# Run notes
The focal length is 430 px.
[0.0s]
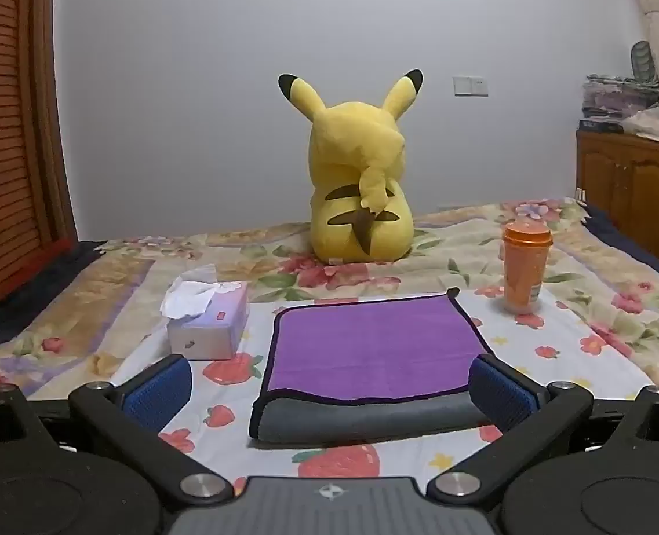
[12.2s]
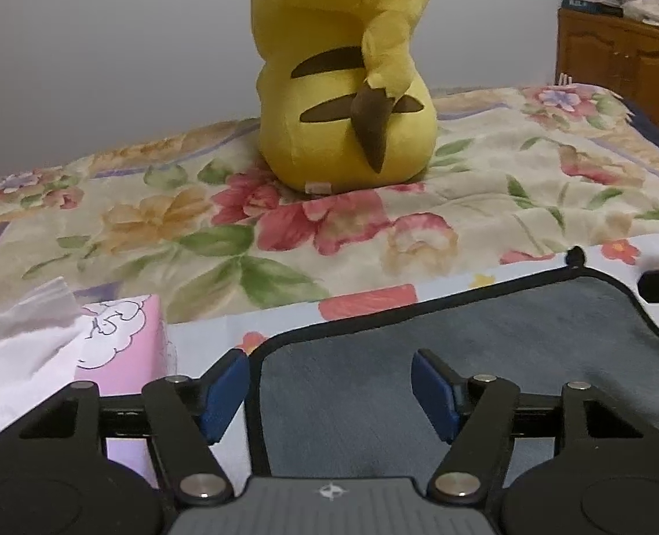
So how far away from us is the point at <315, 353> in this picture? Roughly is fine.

278 mm

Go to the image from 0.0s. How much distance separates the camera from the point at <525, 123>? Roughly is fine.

1852 mm

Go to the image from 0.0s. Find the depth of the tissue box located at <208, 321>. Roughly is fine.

561 mm

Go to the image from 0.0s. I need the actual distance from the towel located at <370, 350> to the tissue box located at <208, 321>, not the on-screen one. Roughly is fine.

222 mm

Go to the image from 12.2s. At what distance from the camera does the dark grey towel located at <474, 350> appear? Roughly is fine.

268 mm

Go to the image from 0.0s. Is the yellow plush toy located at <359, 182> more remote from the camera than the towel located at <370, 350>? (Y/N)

Y

